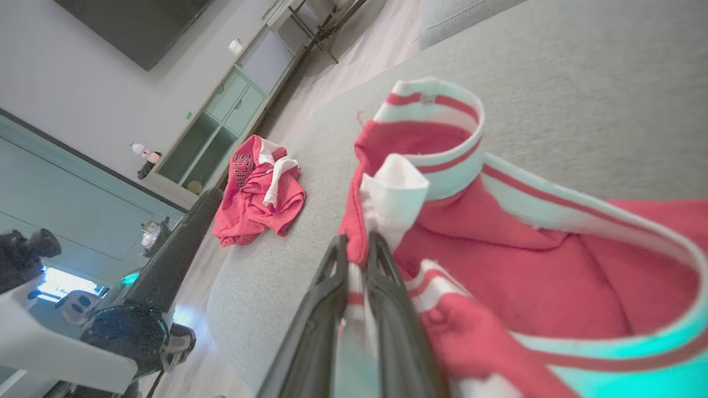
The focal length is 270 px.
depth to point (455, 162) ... 9.6 cm
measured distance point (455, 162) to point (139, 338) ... 24.5 cm
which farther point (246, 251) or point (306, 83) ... point (306, 83)
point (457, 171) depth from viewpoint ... 10.0 cm
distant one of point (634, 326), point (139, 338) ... point (139, 338)
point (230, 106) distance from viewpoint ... 201.6 cm
